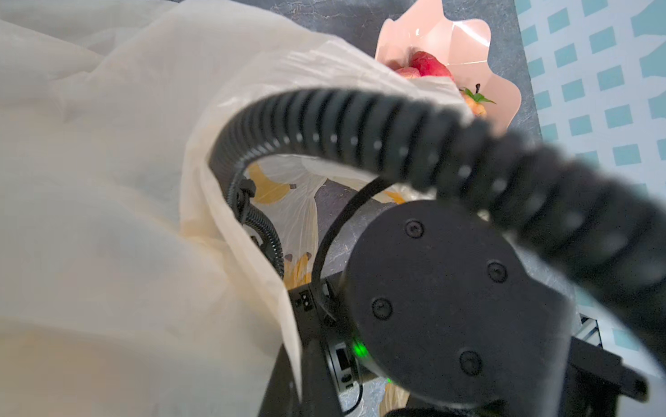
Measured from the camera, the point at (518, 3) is 63.4 cm away.
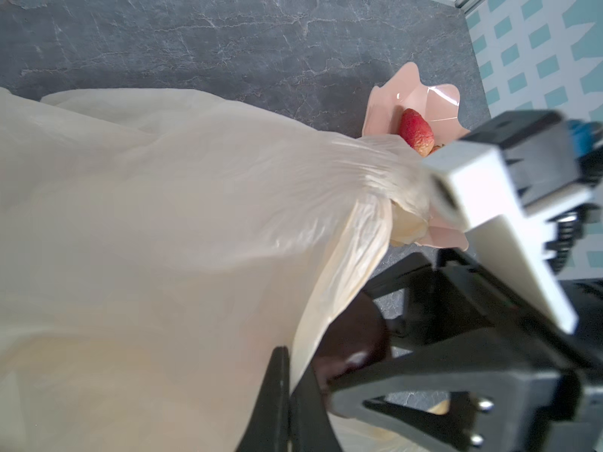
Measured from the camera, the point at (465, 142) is 12.0 cm away.
